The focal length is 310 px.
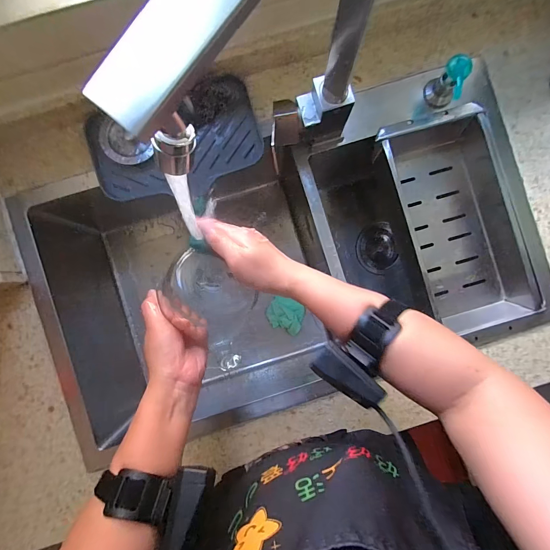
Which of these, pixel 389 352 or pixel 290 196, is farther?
pixel 290 196

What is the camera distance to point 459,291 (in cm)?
50.9

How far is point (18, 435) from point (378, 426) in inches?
20.81

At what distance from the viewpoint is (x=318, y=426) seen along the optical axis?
1.462 feet

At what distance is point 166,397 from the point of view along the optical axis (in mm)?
317

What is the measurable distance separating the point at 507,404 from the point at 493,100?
1.565 ft

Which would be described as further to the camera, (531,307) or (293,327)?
(293,327)

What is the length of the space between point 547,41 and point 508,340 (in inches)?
18.58

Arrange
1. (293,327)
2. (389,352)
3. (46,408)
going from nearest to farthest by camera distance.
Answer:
1. (389,352)
2. (46,408)
3. (293,327)

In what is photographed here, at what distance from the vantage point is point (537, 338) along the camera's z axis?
0.453 meters

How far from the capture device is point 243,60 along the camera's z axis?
430mm

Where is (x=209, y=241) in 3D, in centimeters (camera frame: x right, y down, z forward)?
(-7.2, -3.6, 33.8)

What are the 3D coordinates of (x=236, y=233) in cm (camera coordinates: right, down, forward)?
(-4.2, -4.6, 34.4)

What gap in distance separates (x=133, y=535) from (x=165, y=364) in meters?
0.143

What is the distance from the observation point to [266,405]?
0.447 meters

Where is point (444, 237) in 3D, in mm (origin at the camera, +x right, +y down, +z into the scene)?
(295, -64, 526)

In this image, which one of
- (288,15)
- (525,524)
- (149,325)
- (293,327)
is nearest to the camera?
(525,524)

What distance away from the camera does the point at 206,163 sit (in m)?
0.461

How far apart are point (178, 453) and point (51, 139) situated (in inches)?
18.46

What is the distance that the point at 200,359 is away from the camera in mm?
351

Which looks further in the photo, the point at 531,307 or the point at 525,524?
the point at 531,307

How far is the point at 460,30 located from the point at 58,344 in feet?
2.559

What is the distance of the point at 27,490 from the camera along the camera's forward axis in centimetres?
44.4
